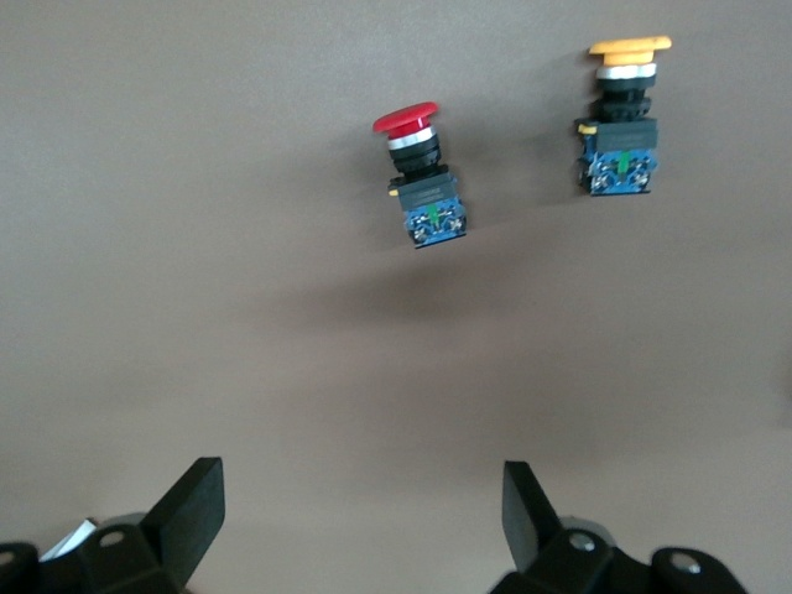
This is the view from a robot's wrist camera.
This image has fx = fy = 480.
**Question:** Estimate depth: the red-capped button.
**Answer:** 25.7 cm

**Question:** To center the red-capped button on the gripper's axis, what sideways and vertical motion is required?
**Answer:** 1.7 cm to the right, then 14.4 cm up

